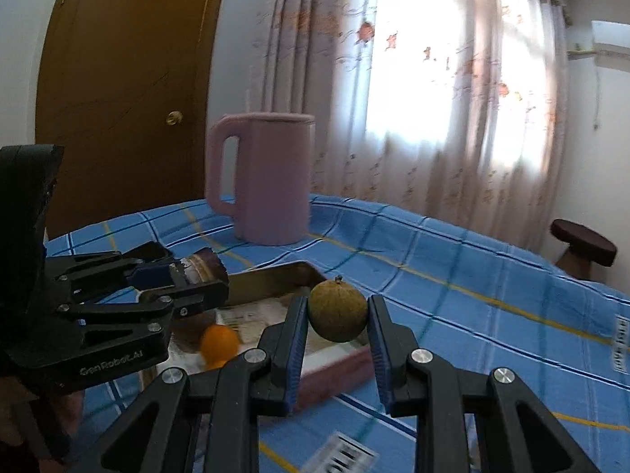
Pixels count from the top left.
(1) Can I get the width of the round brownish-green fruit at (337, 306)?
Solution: 0.027m
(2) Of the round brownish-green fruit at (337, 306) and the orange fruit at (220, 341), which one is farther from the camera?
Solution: The orange fruit
